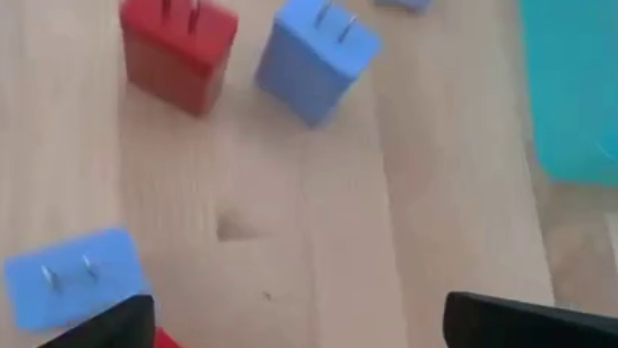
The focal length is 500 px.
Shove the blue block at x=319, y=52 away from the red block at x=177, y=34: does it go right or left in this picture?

right

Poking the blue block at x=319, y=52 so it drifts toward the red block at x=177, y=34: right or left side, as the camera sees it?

right

